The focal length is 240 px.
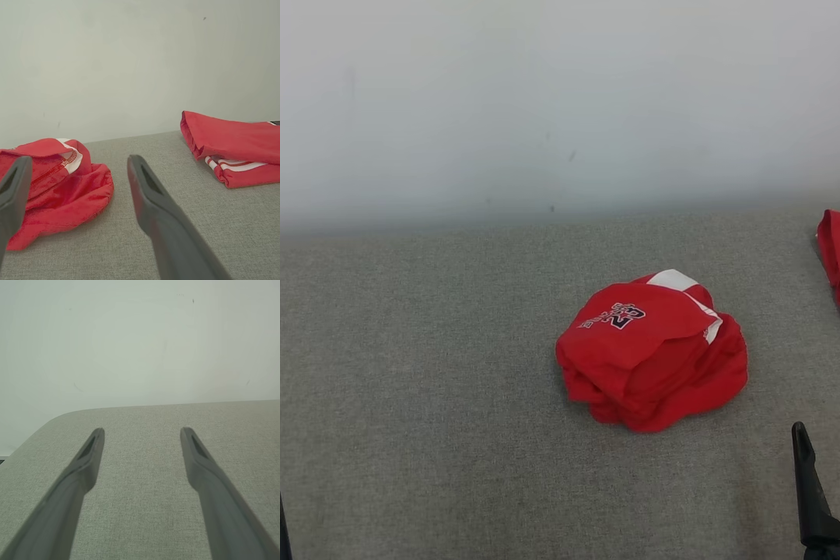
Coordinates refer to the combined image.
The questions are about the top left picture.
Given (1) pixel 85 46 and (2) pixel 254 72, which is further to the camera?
(2) pixel 254 72

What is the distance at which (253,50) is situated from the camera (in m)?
0.64

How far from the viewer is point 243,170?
1.053ft

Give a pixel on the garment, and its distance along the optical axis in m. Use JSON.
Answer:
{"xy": [49, 187], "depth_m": 0.247}

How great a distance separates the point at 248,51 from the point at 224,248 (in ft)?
1.75

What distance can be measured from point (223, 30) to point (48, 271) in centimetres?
61.2

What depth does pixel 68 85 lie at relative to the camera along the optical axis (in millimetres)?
600

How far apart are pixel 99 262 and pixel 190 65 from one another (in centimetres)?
52.6

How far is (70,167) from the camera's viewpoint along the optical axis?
0.862 feet

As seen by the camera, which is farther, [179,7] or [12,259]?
[179,7]

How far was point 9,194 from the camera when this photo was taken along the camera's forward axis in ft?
0.26

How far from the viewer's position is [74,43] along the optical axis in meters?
0.57

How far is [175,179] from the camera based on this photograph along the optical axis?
33.3cm

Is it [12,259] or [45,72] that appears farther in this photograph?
[45,72]

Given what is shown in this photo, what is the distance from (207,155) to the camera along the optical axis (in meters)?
0.33

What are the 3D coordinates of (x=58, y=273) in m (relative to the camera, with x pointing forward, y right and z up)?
(0.207, -0.075, -0.125)

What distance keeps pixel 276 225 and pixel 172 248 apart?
0.23 meters

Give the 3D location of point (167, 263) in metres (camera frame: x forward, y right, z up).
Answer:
(0.068, 0.008, -0.035)
